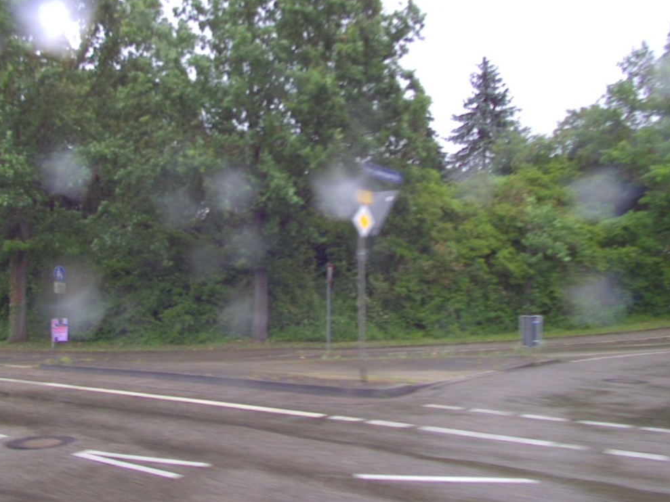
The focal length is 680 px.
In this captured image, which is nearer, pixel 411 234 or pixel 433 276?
pixel 433 276

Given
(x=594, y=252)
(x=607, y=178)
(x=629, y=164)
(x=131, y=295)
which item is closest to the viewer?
(x=131, y=295)

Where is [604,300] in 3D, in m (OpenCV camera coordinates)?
(12.00, 2.25, 32.53)

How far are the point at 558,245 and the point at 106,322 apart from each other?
1827 centimetres

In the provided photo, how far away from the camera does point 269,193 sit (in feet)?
69.7

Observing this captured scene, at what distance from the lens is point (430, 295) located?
27567 mm

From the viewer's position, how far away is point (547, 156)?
39945mm

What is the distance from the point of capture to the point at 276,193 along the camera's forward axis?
21054mm

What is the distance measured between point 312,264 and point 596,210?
14237 millimetres

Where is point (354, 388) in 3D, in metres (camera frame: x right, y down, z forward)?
(0.31, 2.20, 11.16)

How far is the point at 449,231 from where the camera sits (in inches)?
1143

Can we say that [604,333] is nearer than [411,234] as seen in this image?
Yes

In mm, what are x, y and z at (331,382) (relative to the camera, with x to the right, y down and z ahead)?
(-80, 2317, 12177)

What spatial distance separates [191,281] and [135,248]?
3.00 m

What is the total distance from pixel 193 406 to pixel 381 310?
1771cm

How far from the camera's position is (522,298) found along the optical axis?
29432mm

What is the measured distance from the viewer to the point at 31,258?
27175 mm

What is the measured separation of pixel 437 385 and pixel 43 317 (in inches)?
930

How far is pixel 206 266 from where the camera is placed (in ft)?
91.4

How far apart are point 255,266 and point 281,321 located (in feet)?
8.38

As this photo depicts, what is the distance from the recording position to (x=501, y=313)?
94.4 ft

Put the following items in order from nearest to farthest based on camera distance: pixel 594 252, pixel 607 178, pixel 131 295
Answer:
pixel 131 295
pixel 594 252
pixel 607 178

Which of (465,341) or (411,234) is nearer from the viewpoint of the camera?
(465,341)
